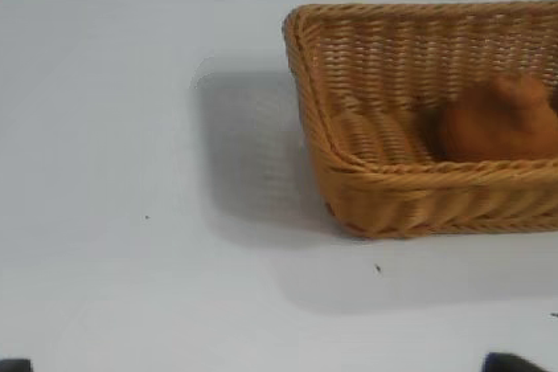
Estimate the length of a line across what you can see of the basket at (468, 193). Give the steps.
Physical size ≈ 17.7 cm
Edge pixels: (480, 3), (485, 232)
Size in the image = √((485 − 480)² + (232 − 3)²) = 229 px
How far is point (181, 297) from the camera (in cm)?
43.7
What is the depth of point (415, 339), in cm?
43.0
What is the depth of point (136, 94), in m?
0.57
